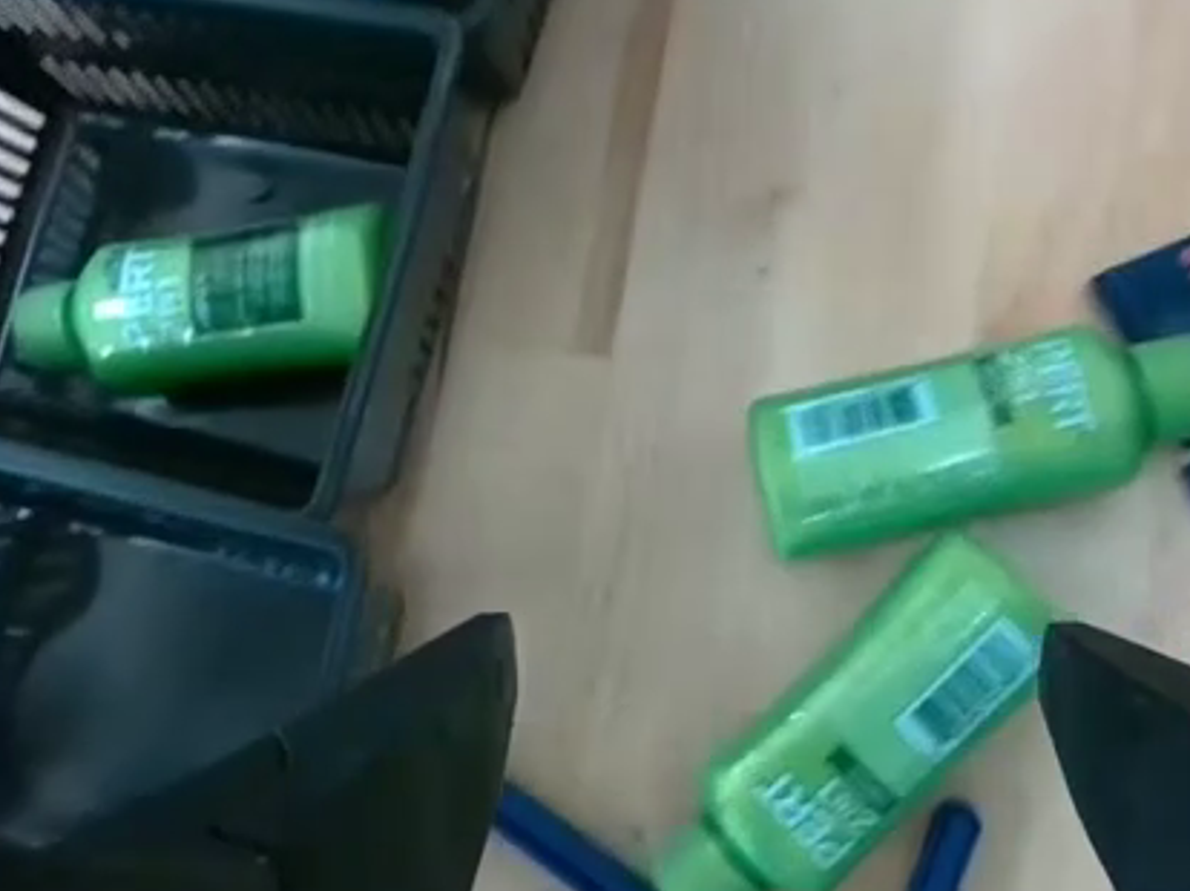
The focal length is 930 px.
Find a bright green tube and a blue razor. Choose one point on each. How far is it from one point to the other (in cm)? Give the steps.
Bright green tube: pixel (875, 731), depth ≈ 19.0 cm
Blue razor: pixel (628, 889), depth ≈ 21.3 cm
Difference across the image ≈ 6.7 cm
Depth difference = 21.3 - 19.0 = 2.3 cm
Straight-line distance = √(difference across the image² + depth difference²) = √(6.7² + 2.3²) = 7.1 cm
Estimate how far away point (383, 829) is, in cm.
7.3
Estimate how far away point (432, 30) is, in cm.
20.4
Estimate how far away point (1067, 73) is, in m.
0.239
